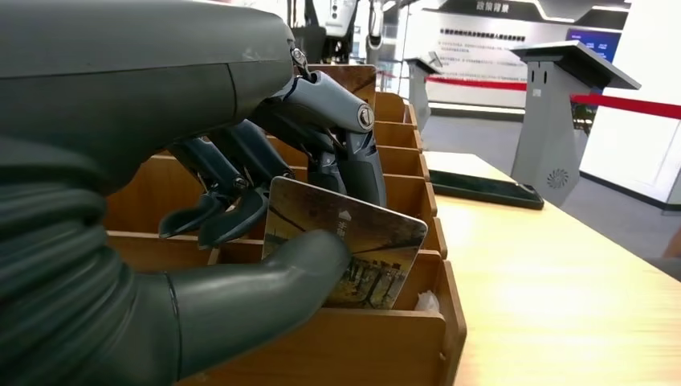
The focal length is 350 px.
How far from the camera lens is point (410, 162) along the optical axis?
222mm

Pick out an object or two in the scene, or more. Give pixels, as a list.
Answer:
- room key (353, 242)

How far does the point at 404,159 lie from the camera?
22.1cm
